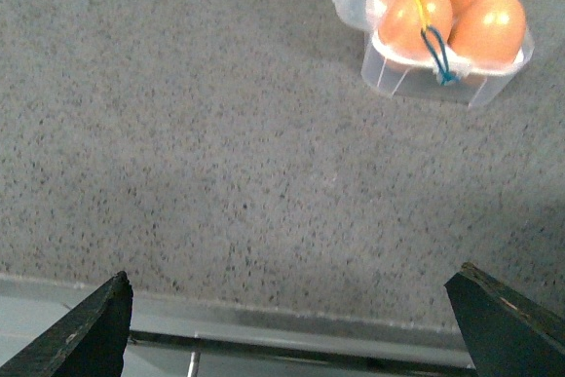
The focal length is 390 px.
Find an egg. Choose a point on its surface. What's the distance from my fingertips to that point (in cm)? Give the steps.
Where the fingertips would meet: at (286, 280), depth ≈ 10.2 cm
Egg: at (488, 32), depth ≈ 22.8 cm
Ahead = object depth − fingertip depth = 22.8 − 10.2 = 12.6 cm
Right of the fingertips ≈ 13.1 cm
Down from the fingertips ≈ -12.0 cm
Straight-line distance = √(ahead² + right² + down²) = √(12.6² + 13.1² + (-12.0)²) = 21.8 cm
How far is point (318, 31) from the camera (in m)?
0.298
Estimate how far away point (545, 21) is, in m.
0.319
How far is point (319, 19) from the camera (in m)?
0.305
